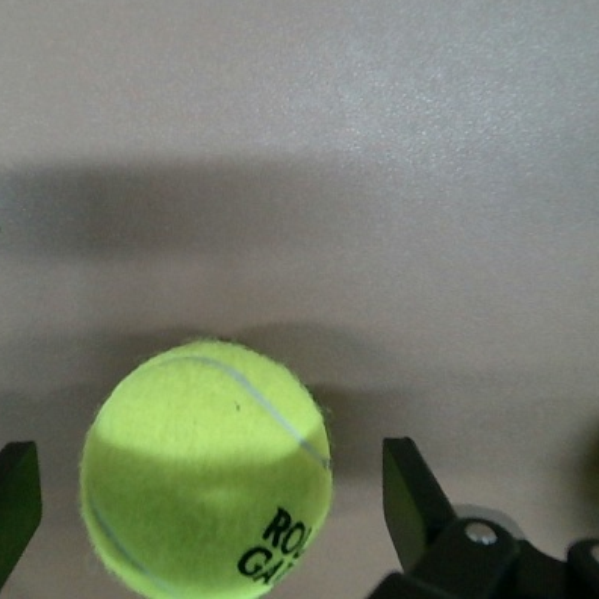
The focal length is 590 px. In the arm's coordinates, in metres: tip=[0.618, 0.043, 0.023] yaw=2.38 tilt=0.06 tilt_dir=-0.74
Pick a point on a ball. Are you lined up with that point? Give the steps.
Ball: pixel (206, 468)
Spot straight below the gripper: (211, 451)
Error right in the image ≈ 0.002 m
Error up in the image ≈ 0.011 m (measured parallel to the ground, though from here the point appears below the landing spot)
Image right, in the arm's axes = (cos(yaw), sin(yaw)) = (cos(2.38), sin(2.38)) = (-0.724, 0.690)
Image up, in the arm's axes = (-sin(yaw), cos(yaw)) = (-0.690, -0.724)
Move = error right × image right + error up × image up = 0.002 × (-0.724, 0.690) + 0.011 × (-0.690, -0.724) = (-0.009, -0.007) m
Target = tip + move = (0.618, 0.043) + (-0.009, -0.007) = (0.609, 0.036) m
Distance to move = √((-0.009)² + (-0.007)²) = 0.011 m
Lined up (within 0.02 m)? 0.011 < 0.02, so yes
